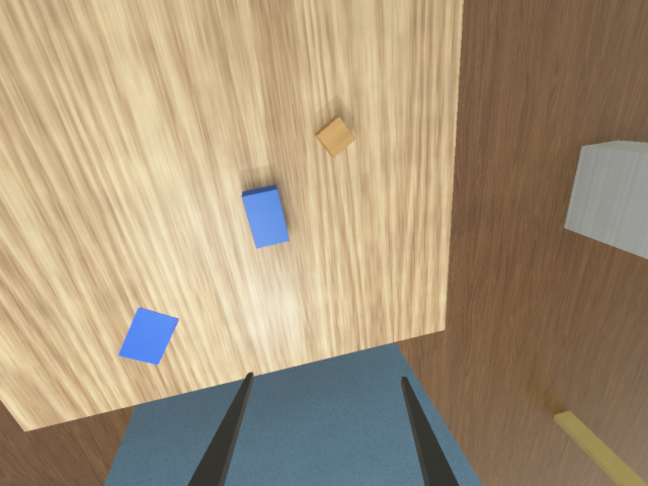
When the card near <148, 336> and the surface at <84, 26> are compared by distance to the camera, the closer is the surface at <84, 26>.
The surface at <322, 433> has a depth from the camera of 655 mm.
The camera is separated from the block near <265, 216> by 375 mm.
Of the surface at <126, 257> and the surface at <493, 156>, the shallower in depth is the surface at <126, 257>.
